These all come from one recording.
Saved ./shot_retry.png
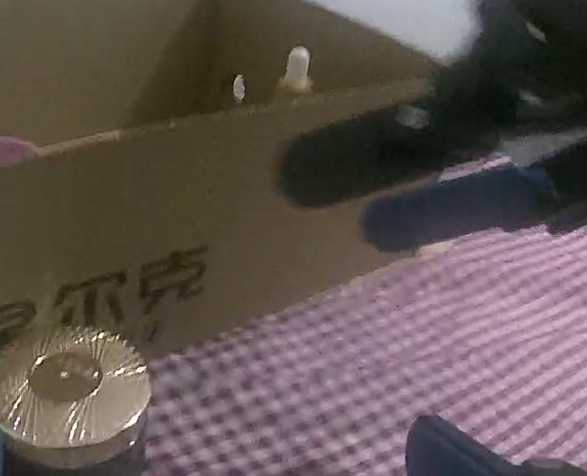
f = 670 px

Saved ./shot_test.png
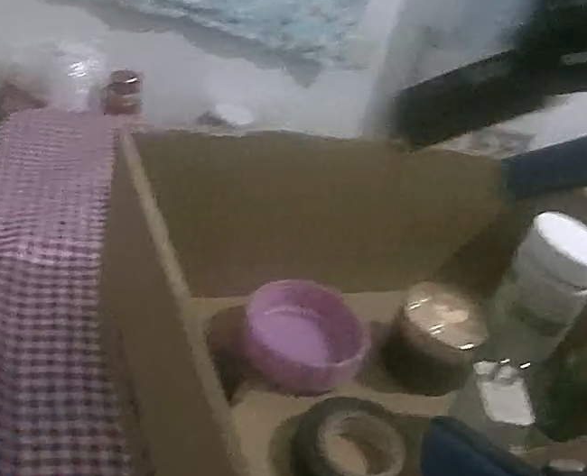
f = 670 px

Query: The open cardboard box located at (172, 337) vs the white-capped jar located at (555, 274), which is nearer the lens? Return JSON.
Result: {"value": "open cardboard box"}
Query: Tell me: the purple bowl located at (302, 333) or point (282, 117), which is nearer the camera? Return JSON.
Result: {"value": "purple bowl located at (302, 333)"}
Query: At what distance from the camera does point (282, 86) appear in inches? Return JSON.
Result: {"value_in": 67.1}
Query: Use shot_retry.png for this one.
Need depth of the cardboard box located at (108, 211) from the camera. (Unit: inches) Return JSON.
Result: {"value_in": 9.8}
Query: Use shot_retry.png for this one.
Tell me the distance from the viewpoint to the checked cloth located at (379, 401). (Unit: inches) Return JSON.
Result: {"value_in": 13.0}
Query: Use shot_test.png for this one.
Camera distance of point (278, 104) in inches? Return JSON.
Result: {"value_in": 68.0}
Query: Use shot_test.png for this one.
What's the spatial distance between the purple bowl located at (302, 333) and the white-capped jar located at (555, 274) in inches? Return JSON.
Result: {"value_in": 6.4}
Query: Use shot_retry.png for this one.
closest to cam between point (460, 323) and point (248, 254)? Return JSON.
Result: {"value": "point (248, 254)"}
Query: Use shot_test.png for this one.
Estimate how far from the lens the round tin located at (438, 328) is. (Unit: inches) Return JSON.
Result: {"value_in": 16.2}
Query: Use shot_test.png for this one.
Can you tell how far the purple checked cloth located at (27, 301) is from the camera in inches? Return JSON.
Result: {"value_in": 14.9}
